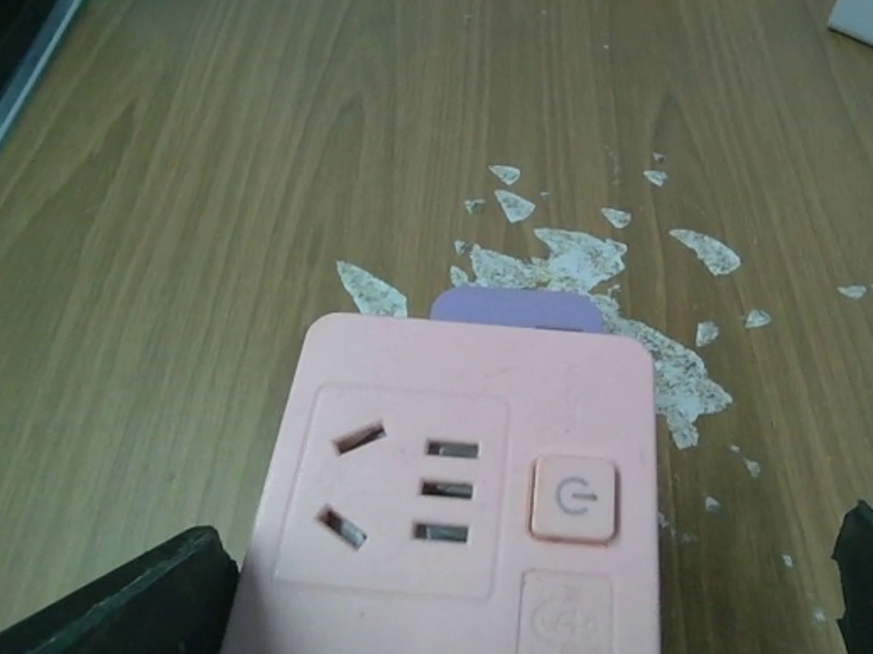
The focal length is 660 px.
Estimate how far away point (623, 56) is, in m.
0.298
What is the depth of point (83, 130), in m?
0.262
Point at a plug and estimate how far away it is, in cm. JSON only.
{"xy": [453, 556], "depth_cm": 9.3}
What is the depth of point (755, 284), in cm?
23.3
